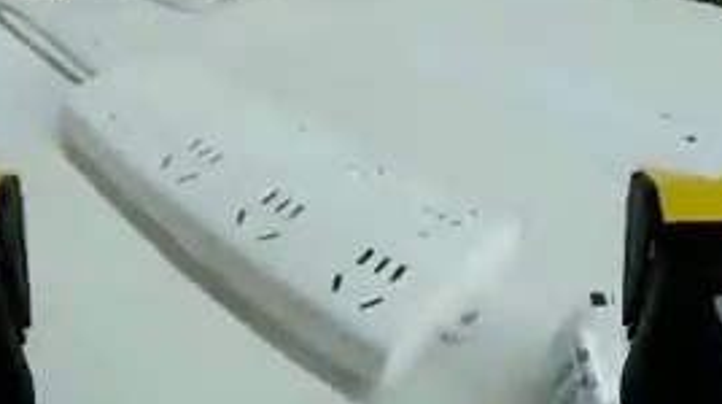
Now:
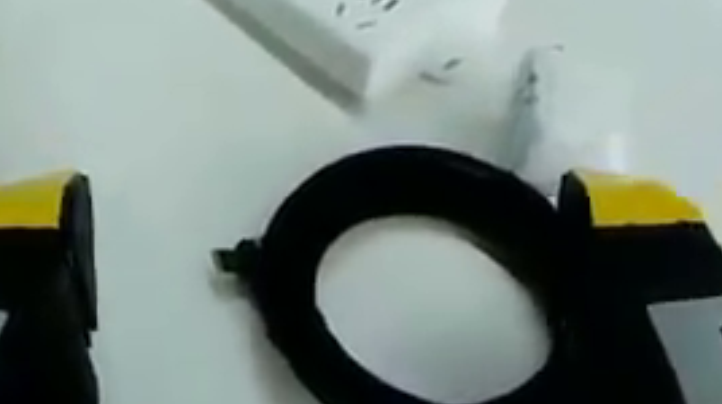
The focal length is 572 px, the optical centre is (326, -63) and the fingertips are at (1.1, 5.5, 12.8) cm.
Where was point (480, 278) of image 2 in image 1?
out of view
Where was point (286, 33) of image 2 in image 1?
[270, 307]
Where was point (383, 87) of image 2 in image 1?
[401, 374]
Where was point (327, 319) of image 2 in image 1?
out of view
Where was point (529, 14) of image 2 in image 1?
[537, 229]
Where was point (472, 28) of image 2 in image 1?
[490, 279]
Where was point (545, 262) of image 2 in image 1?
out of view
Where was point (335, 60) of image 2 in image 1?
[339, 348]
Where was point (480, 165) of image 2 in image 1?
out of view
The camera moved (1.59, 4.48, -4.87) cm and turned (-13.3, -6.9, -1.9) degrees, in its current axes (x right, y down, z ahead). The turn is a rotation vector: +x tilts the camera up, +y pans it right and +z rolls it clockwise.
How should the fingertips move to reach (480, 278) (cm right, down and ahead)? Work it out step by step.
Match in image 1: out of view, so can't triangulate
Depth by eye: about 14.5 cm
Right of the camera: about 4.7 cm
Down from the camera: about 10.3 cm
Offset = (right, down, depth) - fingertips = (4.7, 10.3, 14.5) - (1.1, 5.5, 12.8) = (3.6, 4.8, 1.7) cm
Is that point where the fingertips would close? no
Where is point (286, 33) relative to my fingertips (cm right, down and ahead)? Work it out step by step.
Match in image 1: (270, 307)
Lens distortion: too large to triangulate
Depth by eye: about 24.2 cm
Right of the camera = (x - centre x) * depth / focal length = (286 - 326) * 24.2 / 572 = -1.7 cm
Down from the camera = (y - centre y) * depth / focal length = (33 - (-63)) * 24.2 / 572 = 4.1 cm
Offset = (right, down, depth) - fingertips = (-1.7, 4.1, 24.2) - (1.1, 5.5, 12.8) = (-2.8, -1.4, 11.4) cm
Is that point where the fingertips would close? no
